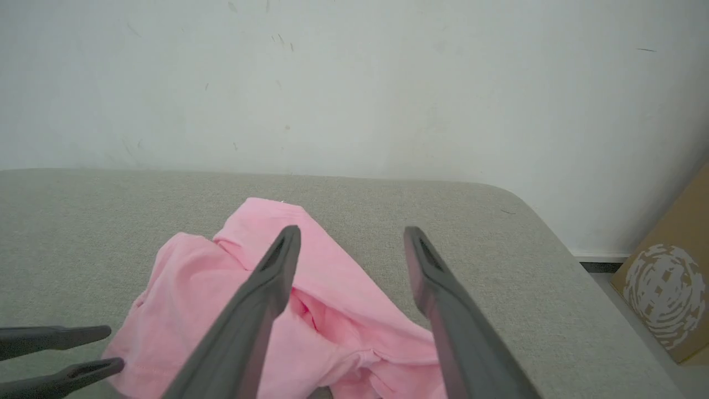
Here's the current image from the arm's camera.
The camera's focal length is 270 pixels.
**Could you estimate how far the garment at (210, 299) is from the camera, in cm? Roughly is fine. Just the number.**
19

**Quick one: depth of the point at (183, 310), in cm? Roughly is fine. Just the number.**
18

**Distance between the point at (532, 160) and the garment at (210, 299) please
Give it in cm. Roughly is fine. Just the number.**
66

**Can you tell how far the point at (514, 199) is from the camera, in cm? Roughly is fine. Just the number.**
48

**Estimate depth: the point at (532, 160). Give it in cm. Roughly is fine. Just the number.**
60

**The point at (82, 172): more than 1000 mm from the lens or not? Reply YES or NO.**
NO

